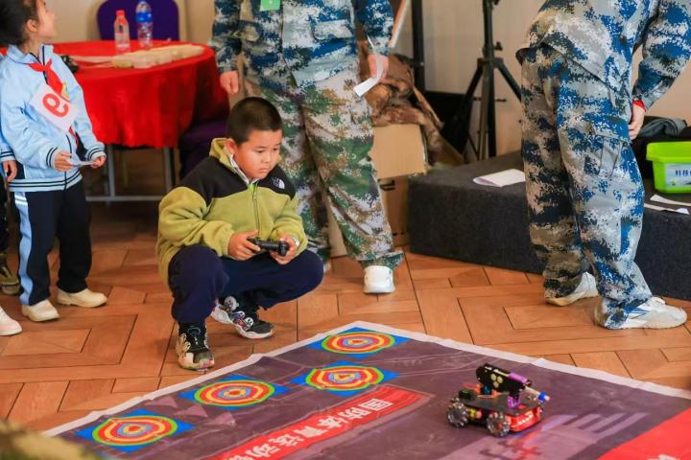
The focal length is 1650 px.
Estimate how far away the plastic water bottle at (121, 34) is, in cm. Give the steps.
Edge pixels: (119, 9), (123, 52)
Real size ≈ 19.3 cm
Size in the image = √((123 - 119)² + (52 - 9)²) = 43 px
Distance = focal length · real size / size in the image = 1650 · 19.3 / 43 = 740.6 cm
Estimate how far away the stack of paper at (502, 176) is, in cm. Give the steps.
Edge pixels: (475, 183), (524, 172)
Real size ≈ 17.6 cm
Size in the image = √((524 - 475)² + (183 - 172)²) = 50 px
Distance = focal length · real size / size in the image = 1650 · 17.6 / 50 = 580.8 cm
